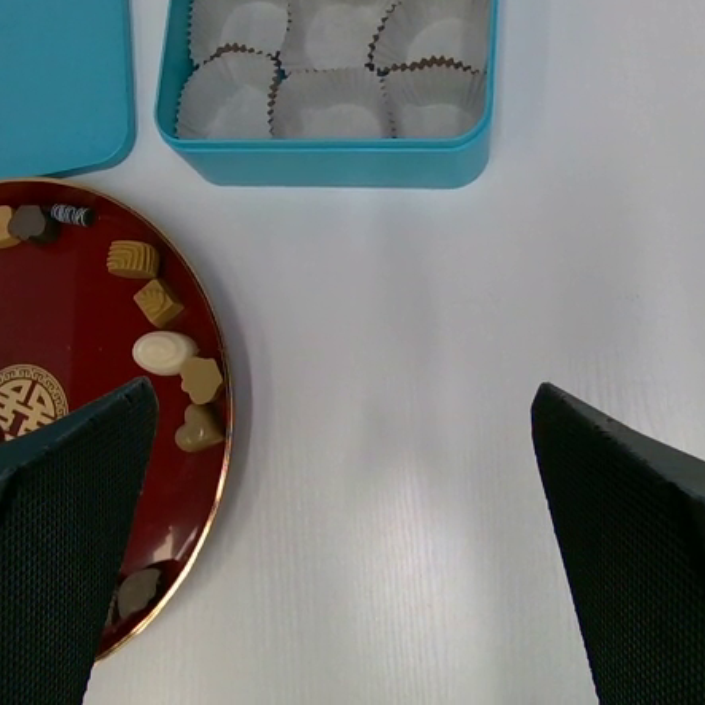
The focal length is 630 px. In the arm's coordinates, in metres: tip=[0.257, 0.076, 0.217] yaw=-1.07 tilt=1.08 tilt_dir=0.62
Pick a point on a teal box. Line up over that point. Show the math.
Teal box: at (451, 163)
Going straight down, the gripper lands at: (424, 425)
Gap right in the image ≈ 0.019 m
Gap up in the image ≈ 0.135 m
Image right, in the arm's axes = (cos(yaw), sin(yaw)) = (cos(-1.07), sin(-1.07)) = (0.480, -0.877)
Image up, in the arm's axes = (-sin(yaw), cos(yaw)) = (0.877, 0.480)
Move = gap right × image right + gap up × image up = 0.019 × (0.480, -0.877) + 0.135 × (0.877, 0.480) = (0.128, 0.048) m
New position = tip + move = (0.257, 0.076) + (0.128, 0.048) = (0.385, 0.124) m
Length of the move = √(0.128² + 0.048²) = 0.137 m
Lined up already (within 0.02 m)? 0.137 ≥ 0.02, so no
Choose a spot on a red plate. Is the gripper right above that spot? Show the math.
Red plate: at (37, 314)
Going straight down, the gripper lands at: (424, 425)
Gap right in the image ≈ -0.246 m
Gap up in the image ≈ 0.069 m
Image right, in the arm's axes = (cos(yaw), sin(yaw)) = (cos(-1.07), sin(-1.07)) = (0.480, -0.877)
Image up, in the arm's axes = (-sin(yaw), cos(yaw)) = (0.877, 0.480)
Move = gap right × image right + gap up × image up = -0.246 × (0.480, -0.877) + 0.069 × (0.877, 0.480) = (-0.058, 0.249) m
New position = tip + move = (0.257, 0.076) + (-0.058, 0.249) = (0.199, 0.325) m
Length of the move = √((-0.058)² + 0.249²) = 0.256 m
Lined up (within 0.02 m)? 0.256 ≥ 0.02, so no
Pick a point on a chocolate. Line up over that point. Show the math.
Chocolate: at (34, 226)
Going straight down, the gripper lands at: (424, 425)
Gap right in the image ≈ -0.241 m
Gap up in the image ≈ 0.120 m
Image right, in the arm's axes = (cos(yaw), sin(yaw)) = (cos(-1.07), sin(-1.07)) = (0.480, -0.877)
Image up, in the arm's axes = (-sin(yaw), cos(yaw)) = (0.877, 0.480)
Move = gap right × image right + gap up × image up = -0.241 × (0.480, -0.877) + 0.120 × (0.877, 0.480) = (-0.010, 0.269) m
New position = tip + move = (0.257, 0.076) + (-0.010, 0.269) = (0.247, 0.345) m
Length of the move = √((-0.010)² + 0.269²) = 0.269 m
Lined up already (within 0.02 m)? 0.269 ≥ 0.02, so no
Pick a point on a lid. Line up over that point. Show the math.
Lid: at (8, 43)
Going straight down, the gripper lands at: (424, 425)
Gap right in the image ≈ -0.291 m
Gap up in the image ≈ 0.266 m
Image right, in the arm's axes = (cos(yaw), sin(yaw)) = (cos(-1.07), sin(-1.07)) = (0.480, -0.877)
Image up, in the arm's axes = (-sin(yaw), cos(yaw)) = (0.877, 0.480)
Move = gap right × image right + gap up × image up = -0.291 × (0.480, -0.877) + 0.266 × (0.877, 0.480) = (0.094, 0.383) m
New position = tip + move = (0.257, 0.076) + (0.094, 0.383) = (0.351, 0.459) m
Length of the move = √(0.094² + 0.383²) = 0.394 m
Lined up already (within 0.02 m)? 0.394 ≥ 0.02, so no
